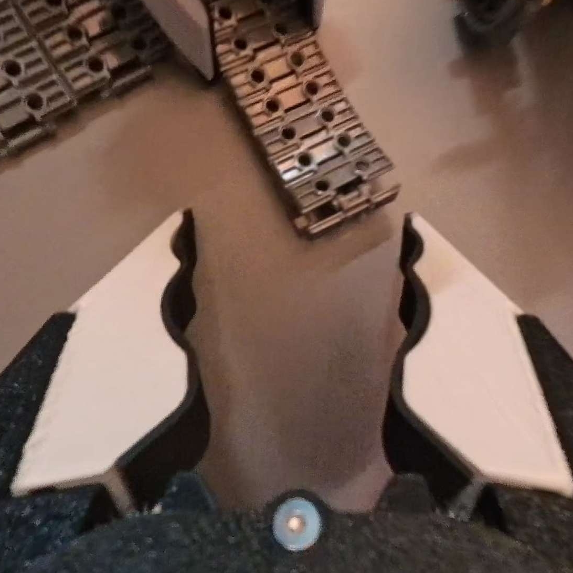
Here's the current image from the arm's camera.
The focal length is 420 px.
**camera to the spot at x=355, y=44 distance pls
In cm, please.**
Roughly 15.7cm.

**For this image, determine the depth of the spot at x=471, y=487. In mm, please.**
Roughly 65mm.

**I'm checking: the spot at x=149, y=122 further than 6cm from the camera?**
Yes.

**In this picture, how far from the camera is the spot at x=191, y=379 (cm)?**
Roughly 7.8cm.

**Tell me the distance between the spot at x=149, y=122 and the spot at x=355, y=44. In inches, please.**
Roughly 3.3in.

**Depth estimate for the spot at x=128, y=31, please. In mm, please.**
Roughly 140mm.

